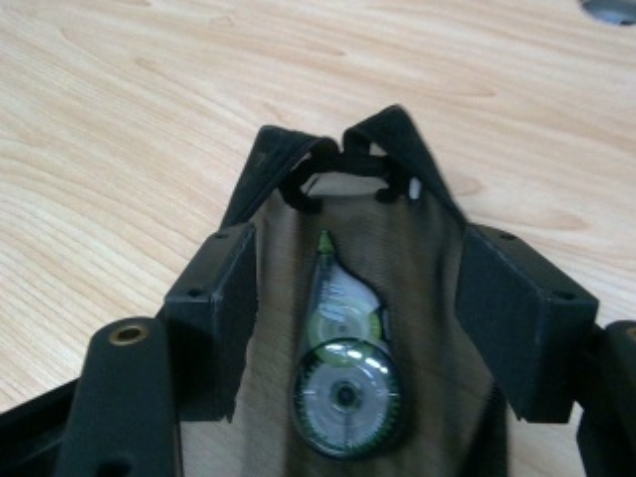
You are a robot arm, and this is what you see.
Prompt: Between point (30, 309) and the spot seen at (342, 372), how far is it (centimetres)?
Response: 17.6

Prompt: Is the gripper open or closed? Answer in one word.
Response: Open

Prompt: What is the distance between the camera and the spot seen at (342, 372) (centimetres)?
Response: 17.0

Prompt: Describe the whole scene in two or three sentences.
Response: A robot gripper with two black, blocky fingers is positioned over a light wood-grain table. Between the fingers is a brownish, dark-edged fabric pouch or case, and on it lies a clear plastic item with a green tip and a round, geared section, which looks like a correction tape dispenser. Part of a round, dark grey object or opening shows at the top right corner.

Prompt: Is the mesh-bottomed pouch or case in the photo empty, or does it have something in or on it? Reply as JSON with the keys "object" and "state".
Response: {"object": "mesh pouch or case", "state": "has something in or on it"}

